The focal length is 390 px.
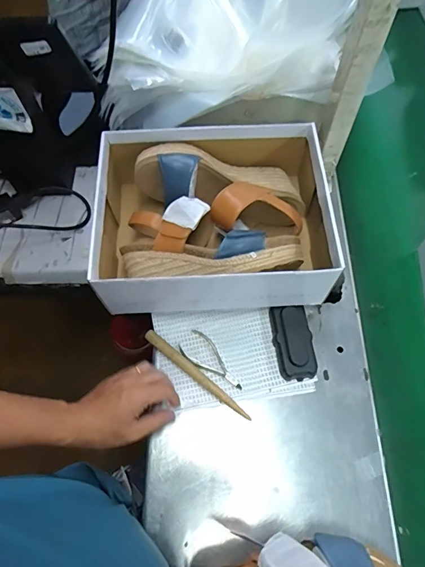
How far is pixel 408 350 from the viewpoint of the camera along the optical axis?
56.1cm

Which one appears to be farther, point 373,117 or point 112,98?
point 373,117

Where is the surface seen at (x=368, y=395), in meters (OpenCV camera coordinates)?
(0.208, 0.148, 0.521)

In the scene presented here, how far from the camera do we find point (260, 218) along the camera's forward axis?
599mm

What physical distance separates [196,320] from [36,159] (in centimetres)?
48.1

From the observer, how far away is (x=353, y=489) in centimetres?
47.5

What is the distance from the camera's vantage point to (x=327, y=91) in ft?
1.96

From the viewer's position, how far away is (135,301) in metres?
0.51

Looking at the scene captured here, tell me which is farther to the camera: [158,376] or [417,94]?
[417,94]

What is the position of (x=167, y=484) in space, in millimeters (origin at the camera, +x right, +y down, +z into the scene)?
(-56, 247, 482)

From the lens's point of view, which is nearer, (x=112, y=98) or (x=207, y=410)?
(x=207, y=410)

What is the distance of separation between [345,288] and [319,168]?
0.18m

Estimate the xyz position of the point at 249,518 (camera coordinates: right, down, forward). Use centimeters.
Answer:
(4.5, 28.4, 47.4)

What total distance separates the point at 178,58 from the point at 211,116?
10.0 centimetres

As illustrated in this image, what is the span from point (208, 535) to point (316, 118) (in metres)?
0.65

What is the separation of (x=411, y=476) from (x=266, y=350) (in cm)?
23.8

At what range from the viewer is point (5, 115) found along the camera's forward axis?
0.54 meters

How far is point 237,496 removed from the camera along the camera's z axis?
1.589 feet

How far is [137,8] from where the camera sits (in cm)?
60.8

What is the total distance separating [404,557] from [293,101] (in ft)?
2.18

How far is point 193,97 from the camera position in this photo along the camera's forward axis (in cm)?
59.8

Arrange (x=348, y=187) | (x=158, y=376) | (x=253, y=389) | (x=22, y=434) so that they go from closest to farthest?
(x=22, y=434) < (x=158, y=376) < (x=253, y=389) < (x=348, y=187)

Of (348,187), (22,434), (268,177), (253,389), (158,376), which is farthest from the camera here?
(348,187)
